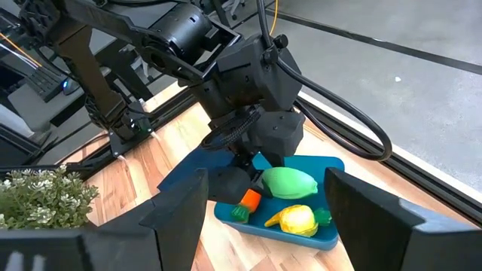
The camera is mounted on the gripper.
(1) position of the yellow lemon wrt camera, x right, y down, z forward, units cm?
Solution: [7.3, 11.8, 34.3]
